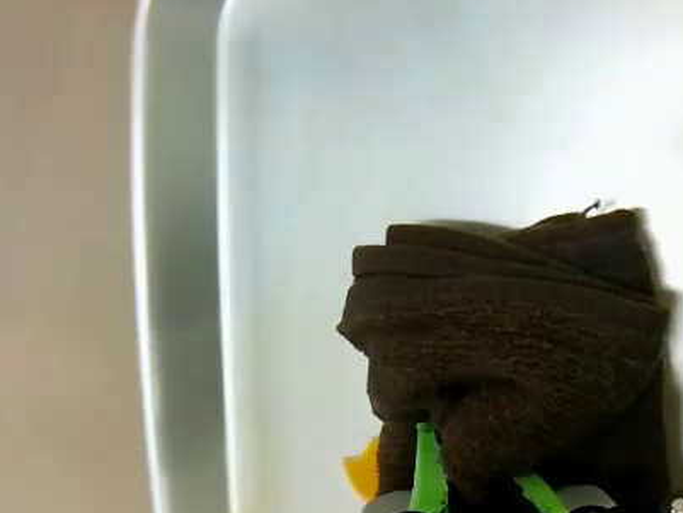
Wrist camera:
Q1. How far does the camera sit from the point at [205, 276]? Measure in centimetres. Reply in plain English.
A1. The point at [205, 276] has a depth from the camera of 20.7 cm.

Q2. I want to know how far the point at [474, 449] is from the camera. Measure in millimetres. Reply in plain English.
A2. Seen from the camera, the point at [474, 449] lies at a depth of 117 mm.

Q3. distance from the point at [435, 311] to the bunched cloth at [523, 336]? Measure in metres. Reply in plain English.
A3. As the crow flies, the point at [435, 311] to the bunched cloth at [523, 336] is 0.020 m.

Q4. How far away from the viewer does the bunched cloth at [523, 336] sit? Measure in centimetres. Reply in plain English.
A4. In camera coordinates, the bunched cloth at [523, 336] has a depth of 12.3 cm.

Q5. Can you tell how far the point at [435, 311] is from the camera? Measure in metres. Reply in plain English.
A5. Seen from the camera, the point at [435, 311] lies at a depth of 0.131 m.

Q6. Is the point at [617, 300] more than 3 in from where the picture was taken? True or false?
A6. True.

